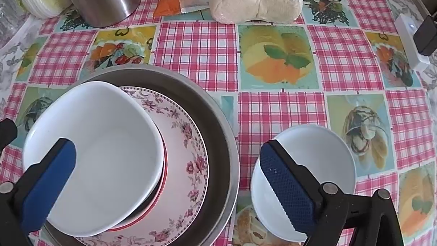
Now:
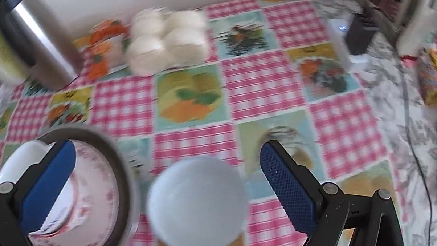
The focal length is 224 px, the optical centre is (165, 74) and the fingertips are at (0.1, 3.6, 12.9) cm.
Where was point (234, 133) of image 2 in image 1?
[325, 105]
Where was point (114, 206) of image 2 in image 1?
[202, 181]
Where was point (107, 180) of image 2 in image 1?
[191, 145]
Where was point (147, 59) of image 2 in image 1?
[237, 3]
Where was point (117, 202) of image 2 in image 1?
[207, 176]
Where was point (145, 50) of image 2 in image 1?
out of view
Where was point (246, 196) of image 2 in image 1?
[354, 173]
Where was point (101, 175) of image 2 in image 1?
[183, 138]
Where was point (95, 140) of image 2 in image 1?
[176, 89]
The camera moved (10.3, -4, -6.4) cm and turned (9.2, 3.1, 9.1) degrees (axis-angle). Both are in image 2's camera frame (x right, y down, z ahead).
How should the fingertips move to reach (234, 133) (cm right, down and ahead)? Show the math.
Match in image 1: (325, 105)
Lens distortion: too large to triangulate
Estimated depth ≈ 30.4 cm
Right of the camera ≈ 9.9 cm
Down from the camera ≈ 8.5 cm
From the fingertips = (right, down, depth) - fingertips = (9.9, 8.5, 30.4) - (0.1, 3.6, 12.9) = (9.8, 4.9, 17.5) cm
Between the fingers? no
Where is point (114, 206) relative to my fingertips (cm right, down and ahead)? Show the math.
Match in image 1: (202, 181)
Lens distortion: too large to triangulate
Estimated depth ≈ 22.9 cm
Right of the camera ≈ -6.1 cm
Down from the camera ≈ 15.7 cm
From the fingertips = (right, down, depth) - fingertips = (-6.1, 15.7, 22.9) - (0.1, 3.6, 12.9) = (-6.2, 12.1, 10.0) cm
Between the fingers? no
